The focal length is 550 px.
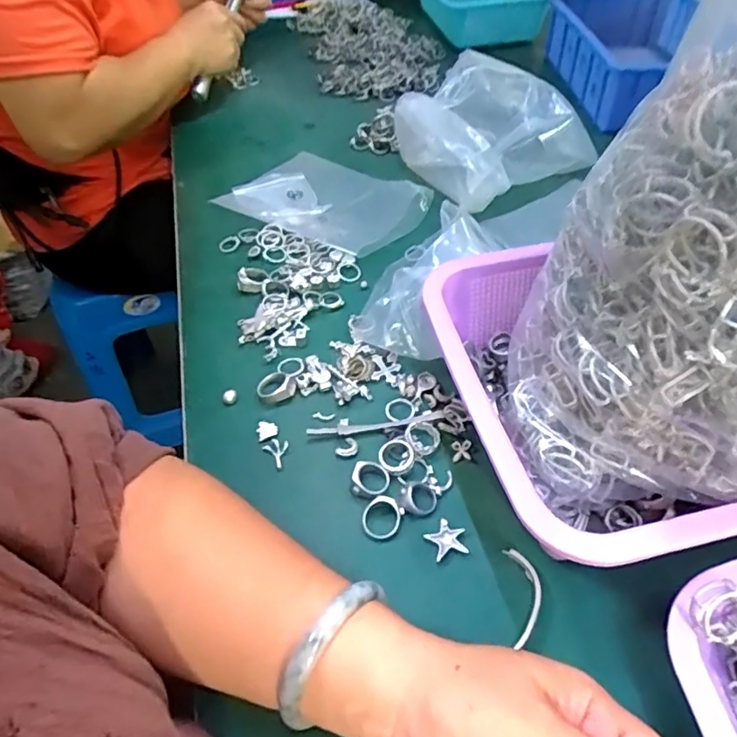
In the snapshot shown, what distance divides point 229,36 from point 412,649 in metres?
0.750

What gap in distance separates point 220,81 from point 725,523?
2.550 ft

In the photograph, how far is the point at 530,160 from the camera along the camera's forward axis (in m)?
0.535

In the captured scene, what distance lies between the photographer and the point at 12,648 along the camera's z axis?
0.598 feet

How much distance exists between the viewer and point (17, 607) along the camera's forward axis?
0.195 meters

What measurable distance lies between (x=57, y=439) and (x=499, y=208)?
449mm

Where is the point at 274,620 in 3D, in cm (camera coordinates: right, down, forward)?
(-4.3, 11.5, 25.4)

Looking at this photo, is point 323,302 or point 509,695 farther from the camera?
point 323,302

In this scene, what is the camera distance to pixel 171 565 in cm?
26.3

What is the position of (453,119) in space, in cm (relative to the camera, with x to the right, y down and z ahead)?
(9.2, -27.0, 58.2)

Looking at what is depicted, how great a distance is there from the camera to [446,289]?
38.1cm

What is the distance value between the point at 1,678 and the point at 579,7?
988 millimetres

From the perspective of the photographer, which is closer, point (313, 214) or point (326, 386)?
point (326, 386)

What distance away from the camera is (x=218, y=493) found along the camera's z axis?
0.958ft

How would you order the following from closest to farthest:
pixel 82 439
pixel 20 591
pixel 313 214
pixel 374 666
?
pixel 20 591 → pixel 374 666 → pixel 82 439 → pixel 313 214

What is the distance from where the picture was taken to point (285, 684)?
23.2cm

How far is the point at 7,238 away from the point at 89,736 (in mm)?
1414

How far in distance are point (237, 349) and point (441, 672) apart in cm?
29.6

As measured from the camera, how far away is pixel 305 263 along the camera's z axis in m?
0.504

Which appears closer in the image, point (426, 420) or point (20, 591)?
point (20, 591)

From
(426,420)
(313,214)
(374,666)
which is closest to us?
(374,666)

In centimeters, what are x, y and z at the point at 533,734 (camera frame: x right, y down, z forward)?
(5.8, 12.7, 19.2)

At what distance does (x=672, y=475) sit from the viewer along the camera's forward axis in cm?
27.6
